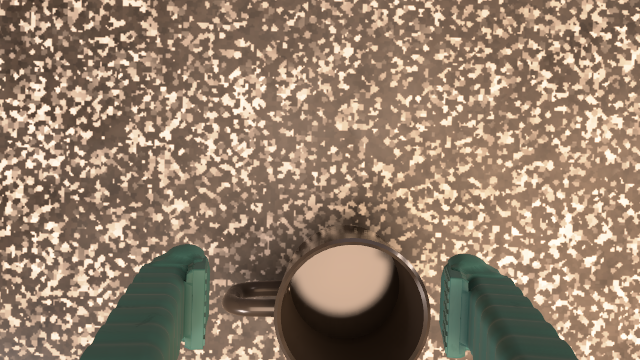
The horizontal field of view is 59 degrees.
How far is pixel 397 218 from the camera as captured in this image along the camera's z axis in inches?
16.52

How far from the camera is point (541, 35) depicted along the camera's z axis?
0.42 m

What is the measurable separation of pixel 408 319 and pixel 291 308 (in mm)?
83

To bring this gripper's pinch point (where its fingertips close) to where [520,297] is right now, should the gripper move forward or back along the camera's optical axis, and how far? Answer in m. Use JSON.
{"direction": "back", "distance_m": 0.061}

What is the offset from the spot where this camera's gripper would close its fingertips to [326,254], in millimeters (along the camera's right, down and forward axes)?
(2, -6, 117)

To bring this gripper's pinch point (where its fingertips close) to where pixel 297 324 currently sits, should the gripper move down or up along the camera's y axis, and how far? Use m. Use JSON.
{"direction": "down", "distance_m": 0.039}

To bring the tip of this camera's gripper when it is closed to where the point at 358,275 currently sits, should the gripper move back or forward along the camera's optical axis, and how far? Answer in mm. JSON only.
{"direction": "forward", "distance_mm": 118}

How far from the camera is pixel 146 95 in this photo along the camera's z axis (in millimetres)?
415

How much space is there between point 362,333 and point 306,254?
118 mm

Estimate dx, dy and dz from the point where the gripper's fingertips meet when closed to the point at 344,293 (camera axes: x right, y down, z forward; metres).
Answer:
(0.015, 0.022, 0.118)

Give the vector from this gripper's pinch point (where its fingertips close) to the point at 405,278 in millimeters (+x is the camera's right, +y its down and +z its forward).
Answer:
(55, 5, 84)

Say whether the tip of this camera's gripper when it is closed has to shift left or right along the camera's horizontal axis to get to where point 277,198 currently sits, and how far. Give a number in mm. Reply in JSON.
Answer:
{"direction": "left", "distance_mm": 34}

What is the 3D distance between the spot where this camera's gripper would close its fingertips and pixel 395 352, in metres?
0.09

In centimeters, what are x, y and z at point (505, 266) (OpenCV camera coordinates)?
(13.8, 6.5, 42.1)

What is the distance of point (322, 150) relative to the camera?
0.42 m

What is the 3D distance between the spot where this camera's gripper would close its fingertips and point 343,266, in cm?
11.9

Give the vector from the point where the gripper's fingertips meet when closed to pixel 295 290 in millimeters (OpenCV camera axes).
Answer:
(-21, 20, 118)

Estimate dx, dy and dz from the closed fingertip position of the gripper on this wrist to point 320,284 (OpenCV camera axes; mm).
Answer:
(-2, 16, 118)

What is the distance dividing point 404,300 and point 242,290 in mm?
112

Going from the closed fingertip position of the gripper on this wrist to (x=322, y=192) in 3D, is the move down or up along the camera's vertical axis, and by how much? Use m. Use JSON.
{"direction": "up", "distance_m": 0.052}
